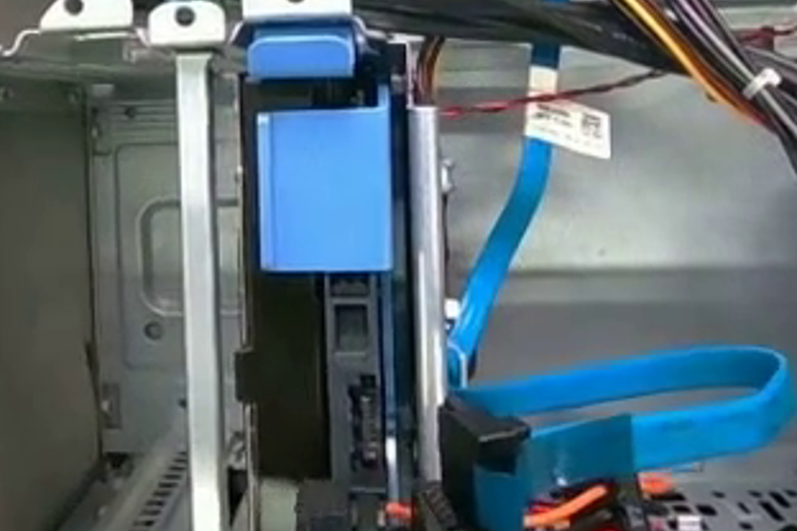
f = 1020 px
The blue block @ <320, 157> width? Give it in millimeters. It's about 21mm across.
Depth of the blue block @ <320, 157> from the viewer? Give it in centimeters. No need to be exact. 16cm from the camera.
